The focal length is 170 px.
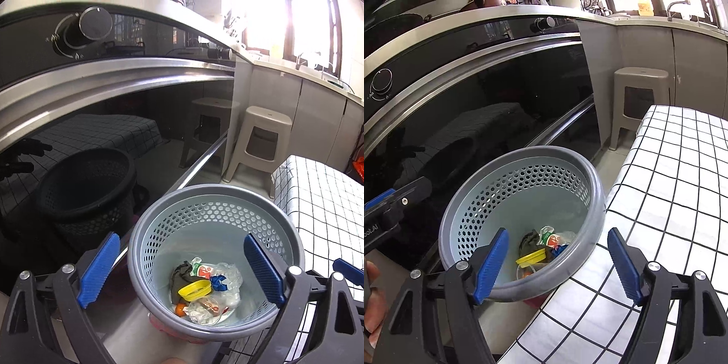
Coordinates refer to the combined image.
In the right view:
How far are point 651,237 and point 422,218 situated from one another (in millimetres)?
417

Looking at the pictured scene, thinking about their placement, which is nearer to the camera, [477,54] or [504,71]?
[477,54]

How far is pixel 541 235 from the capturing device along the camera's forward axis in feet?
1.44

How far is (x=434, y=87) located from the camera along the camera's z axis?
0.25 metres

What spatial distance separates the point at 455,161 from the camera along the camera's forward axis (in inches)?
13.30

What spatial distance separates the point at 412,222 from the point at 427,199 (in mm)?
63

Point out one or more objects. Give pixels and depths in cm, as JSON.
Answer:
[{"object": "checked tablecloth", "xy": [697, 182], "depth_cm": 18.1}]

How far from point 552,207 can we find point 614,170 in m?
0.58

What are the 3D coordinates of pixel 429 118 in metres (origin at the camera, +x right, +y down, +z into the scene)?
(-0.227, -0.125, 0.263)

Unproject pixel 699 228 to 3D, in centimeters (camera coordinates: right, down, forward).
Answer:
(18.2, 5.2, 13.9)

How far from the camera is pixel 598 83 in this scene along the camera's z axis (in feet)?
2.24

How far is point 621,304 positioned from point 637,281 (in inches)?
3.78

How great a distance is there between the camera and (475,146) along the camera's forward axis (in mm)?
367

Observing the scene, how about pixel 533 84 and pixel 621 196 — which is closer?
pixel 621 196

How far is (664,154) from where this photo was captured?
0.24 m

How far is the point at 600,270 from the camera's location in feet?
0.50

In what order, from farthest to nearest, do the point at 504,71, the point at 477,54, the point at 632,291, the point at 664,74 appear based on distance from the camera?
the point at 664,74 → the point at 504,71 → the point at 477,54 → the point at 632,291

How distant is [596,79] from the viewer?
659 mm
